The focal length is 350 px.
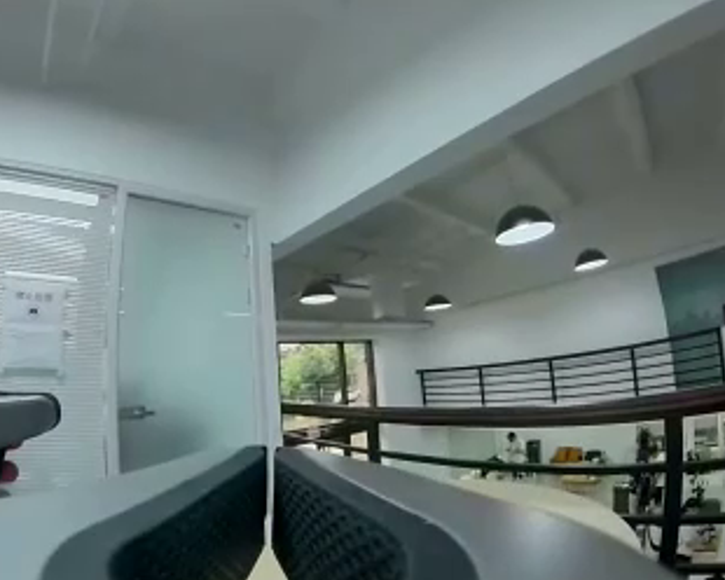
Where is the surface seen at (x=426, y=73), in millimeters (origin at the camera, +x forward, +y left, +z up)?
(1693, -372, 1109)

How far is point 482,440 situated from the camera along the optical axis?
31.930 ft

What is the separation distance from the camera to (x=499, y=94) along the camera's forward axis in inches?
56.10

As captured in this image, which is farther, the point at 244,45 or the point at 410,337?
the point at 410,337

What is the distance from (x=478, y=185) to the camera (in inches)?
206.78

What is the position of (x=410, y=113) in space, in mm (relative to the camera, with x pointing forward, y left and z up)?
(1770, -278, 919)

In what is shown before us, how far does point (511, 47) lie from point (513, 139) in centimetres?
321.9

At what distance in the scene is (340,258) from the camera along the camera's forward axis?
6.732 metres

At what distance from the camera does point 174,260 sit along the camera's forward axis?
1987mm

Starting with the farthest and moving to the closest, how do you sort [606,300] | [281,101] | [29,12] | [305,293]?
[606,300] > [305,293] > [281,101] > [29,12]

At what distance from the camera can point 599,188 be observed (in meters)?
5.631

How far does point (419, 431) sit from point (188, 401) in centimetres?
742.4

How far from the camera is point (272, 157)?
269.0cm

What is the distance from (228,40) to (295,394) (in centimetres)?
614.2

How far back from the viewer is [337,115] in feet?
7.167

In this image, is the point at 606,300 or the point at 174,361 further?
the point at 606,300

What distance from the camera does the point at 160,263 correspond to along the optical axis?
6.289 feet

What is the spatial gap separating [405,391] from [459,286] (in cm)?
275.5

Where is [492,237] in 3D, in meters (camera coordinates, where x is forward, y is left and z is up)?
(6.800, -2.508, 0.990)

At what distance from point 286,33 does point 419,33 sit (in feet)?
3.796

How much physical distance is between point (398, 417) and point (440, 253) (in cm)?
616.6

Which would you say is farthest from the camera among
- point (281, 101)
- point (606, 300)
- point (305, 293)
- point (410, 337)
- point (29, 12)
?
point (410, 337)

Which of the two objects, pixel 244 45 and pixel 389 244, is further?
pixel 389 244
